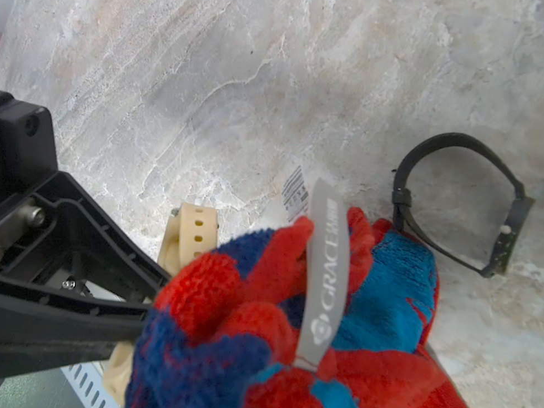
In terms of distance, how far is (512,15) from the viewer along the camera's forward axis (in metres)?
0.24

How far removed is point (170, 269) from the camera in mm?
138

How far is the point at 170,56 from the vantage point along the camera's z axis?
13.55 inches

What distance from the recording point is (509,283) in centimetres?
23.5

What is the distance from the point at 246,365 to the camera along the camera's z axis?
7.6 cm

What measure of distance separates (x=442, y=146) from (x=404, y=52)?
6.4cm

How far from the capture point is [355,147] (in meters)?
0.27

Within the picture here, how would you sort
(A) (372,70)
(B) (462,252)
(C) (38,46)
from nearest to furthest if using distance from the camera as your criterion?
(B) (462,252) → (A) (372,70) → (C) (38,46)

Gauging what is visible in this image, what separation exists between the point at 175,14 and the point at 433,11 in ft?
0.73

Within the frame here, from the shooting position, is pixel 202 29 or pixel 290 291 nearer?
pixel 290 291

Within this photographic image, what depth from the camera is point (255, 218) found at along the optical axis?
0.981 feet

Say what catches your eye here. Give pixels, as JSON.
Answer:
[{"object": "black band", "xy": [460, 204]}]

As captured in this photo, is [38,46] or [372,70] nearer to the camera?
[372,70]

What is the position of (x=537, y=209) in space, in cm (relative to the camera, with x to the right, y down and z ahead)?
(14.2, 0.2, 23.2)

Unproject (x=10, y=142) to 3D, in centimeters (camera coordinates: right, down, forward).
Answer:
(-9.3, -2.0, 11.9)

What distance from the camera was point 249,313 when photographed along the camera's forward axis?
0.275ft

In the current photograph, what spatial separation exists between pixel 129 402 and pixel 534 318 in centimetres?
23.0
